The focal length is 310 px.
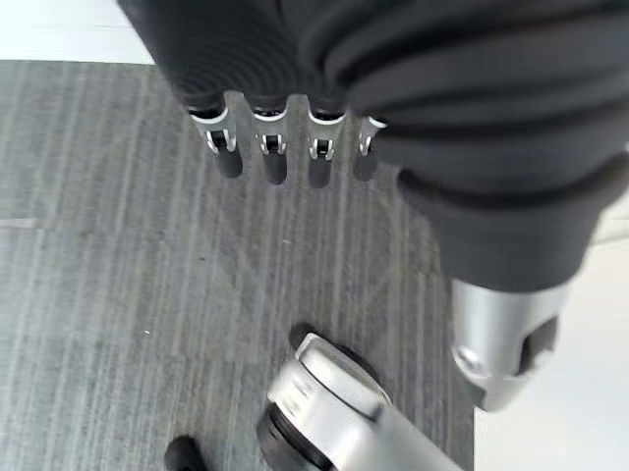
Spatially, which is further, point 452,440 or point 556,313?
point 452,440

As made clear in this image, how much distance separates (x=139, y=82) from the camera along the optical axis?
0.719 m

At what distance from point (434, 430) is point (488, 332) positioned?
0.615 metres

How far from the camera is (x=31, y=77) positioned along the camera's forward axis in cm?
72.7

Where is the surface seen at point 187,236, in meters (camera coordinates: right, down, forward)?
(-0.290, -0.034, 0.652)

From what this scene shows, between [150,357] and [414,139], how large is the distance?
701mm

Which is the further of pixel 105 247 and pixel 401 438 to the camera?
pixel 105 247

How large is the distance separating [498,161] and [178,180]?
0.733 metres

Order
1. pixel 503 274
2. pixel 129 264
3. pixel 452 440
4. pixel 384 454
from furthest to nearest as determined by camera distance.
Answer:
pixel 129 264 > pixel 452 440 > pixel 384 454 > pixel 503 274

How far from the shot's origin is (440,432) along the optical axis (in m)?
0.576

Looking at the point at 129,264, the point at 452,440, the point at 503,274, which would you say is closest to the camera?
the point at 503,274

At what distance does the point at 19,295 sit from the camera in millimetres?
635

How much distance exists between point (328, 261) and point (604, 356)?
43.4cm

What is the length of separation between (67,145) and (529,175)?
36.41 inches

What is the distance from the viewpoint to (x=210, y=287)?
632 millimetres

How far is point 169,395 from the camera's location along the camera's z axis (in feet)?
1.957

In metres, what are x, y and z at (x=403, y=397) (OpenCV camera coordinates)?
(0.154, 0.278, 0.587)

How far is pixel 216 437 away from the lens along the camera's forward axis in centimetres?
58.2

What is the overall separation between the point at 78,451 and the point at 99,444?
4.5 centimetres

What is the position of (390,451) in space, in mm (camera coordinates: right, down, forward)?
(38, 111, 171)

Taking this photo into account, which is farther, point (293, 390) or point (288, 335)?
point (288, 335)

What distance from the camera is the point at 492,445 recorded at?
19.84 inches

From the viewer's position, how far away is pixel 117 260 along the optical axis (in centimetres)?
64.7
